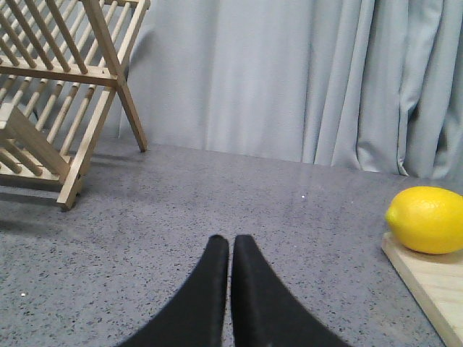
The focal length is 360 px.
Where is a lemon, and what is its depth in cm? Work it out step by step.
Position in the image: (423, 216)
Edges: (423, 186), (423, 252)
Span in pixels = 252 - 186 = 66 px
Real span ≈ 6.4 cm
Distance from the camera = focal length · real span / span in pixels = 360 · 6.4 / 66 = 34.9 cm
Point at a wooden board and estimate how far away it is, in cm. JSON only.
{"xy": [432, 277], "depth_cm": 31.3}
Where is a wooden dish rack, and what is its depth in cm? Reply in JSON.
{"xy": [42, 68], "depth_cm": 46.9}
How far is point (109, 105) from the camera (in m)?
0.477
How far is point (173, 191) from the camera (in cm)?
49.3
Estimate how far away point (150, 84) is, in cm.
69.7
